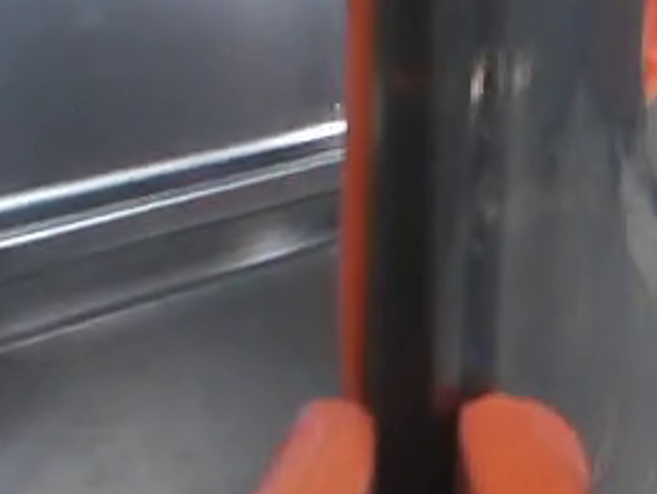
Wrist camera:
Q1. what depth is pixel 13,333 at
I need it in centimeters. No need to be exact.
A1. 27 centimeters

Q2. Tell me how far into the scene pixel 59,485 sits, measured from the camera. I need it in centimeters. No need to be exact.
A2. 27 centimeters

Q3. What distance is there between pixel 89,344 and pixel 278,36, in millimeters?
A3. 86 millimeters

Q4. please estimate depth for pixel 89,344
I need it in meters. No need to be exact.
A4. 0.28 meters

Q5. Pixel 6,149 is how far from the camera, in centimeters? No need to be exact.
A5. 27 centimeters

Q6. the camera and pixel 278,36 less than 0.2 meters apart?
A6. nope

